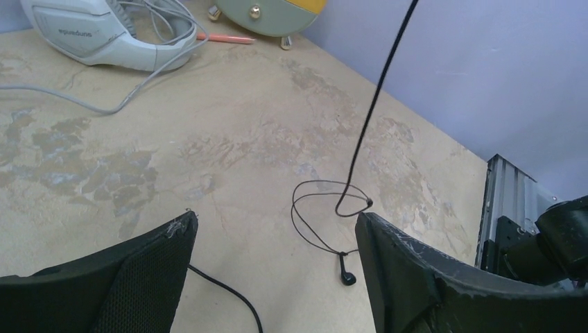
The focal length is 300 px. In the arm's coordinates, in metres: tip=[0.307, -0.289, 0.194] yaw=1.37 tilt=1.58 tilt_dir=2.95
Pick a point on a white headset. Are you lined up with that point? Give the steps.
White headset: pixel (87, 28)
Going straight down, the gripper lands at: (227, 324)
Gap right in the image ≈ -0.231 m
Gap up in the image ≈ 0.286 m
Image right, in the arm's axes = (cos(yaw), sin(yaw)) = (cos(1.37), sin(1.37)) = (0.199, 0.980)
Image up, in the arm's axes = (-sin(yaw), cos(yaw)) = (-0.980, 0.199)
Move = gap right * image right + gap up * image up = -0.231 * (0.199, 0.980) + 0.286 * (-0.980, 0.199) = (-0.326, -0.169) m
Goal = tip + move = (0.307, -0.289) + (-0.326, -0.169) = (-0.019, -0.458) m
Distance to move = sqrt((-0.326)^2 + (-0.169)^2) = 0.367 m
Lined up (within 0.02 m)? 0.367 >= 0.02, so no
